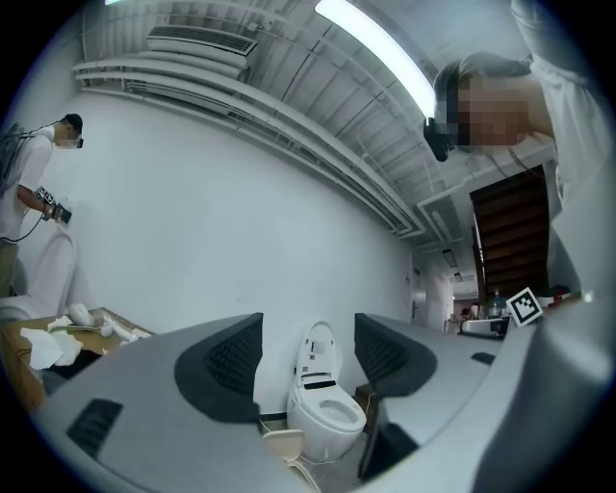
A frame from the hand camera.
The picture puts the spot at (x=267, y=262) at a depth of 1.1 meters.
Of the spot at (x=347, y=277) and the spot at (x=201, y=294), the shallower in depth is the spot at (x=201, y=294).
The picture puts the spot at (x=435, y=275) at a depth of 3.5 meters.
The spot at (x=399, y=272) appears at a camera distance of 2.2 meters.
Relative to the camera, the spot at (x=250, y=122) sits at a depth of 1.2 meters.
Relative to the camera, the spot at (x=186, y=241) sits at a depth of 0.8 meters.
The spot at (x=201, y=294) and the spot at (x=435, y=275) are 5.2 meters apart.
